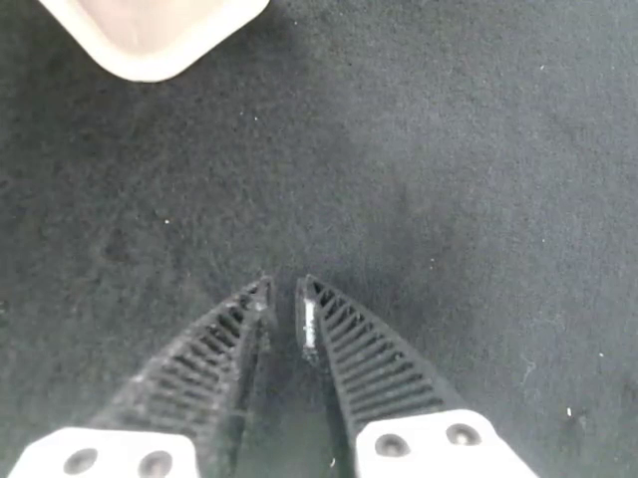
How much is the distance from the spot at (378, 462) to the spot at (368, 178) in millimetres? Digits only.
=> 113
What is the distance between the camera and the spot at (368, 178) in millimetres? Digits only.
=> 171
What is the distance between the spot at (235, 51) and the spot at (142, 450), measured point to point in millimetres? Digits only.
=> 132
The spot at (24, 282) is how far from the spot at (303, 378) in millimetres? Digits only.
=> 88
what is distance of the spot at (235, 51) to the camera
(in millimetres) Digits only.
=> 160
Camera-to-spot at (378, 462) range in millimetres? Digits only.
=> 74
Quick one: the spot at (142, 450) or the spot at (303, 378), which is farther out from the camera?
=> spot at (303, 378)
